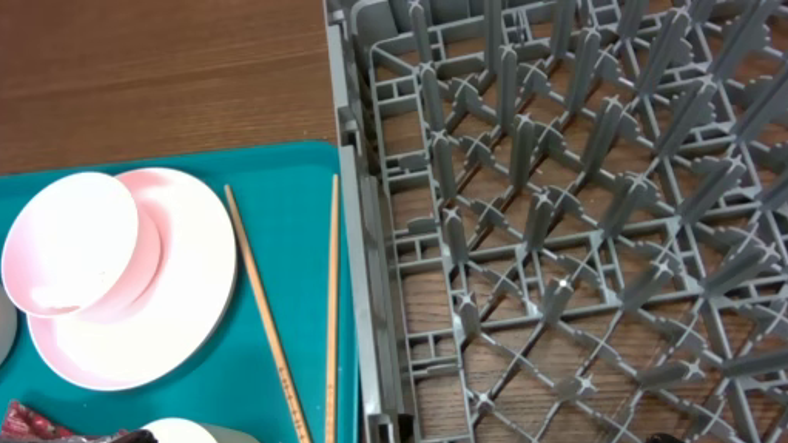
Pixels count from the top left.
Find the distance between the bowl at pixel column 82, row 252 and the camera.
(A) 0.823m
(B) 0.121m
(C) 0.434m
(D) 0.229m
(C)
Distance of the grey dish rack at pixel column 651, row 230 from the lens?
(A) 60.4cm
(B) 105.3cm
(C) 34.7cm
(C)
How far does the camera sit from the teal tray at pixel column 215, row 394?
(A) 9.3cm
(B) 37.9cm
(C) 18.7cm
(B)
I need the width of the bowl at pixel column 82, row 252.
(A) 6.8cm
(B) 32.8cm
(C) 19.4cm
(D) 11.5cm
(D)
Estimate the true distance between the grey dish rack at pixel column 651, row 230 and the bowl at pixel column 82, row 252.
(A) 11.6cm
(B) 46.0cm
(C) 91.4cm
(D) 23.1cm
(B)
